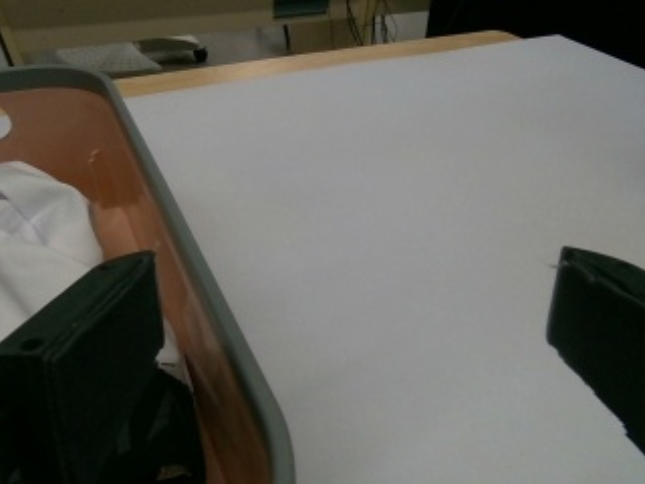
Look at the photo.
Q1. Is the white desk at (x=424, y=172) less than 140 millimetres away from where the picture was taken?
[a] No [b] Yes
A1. [a] No

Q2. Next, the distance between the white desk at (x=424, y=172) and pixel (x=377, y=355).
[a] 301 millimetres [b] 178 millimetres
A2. [b] 178 millimetres

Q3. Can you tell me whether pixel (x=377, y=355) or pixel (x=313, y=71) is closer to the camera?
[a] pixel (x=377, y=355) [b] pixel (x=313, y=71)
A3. [a] pixel (x=377, y=355)

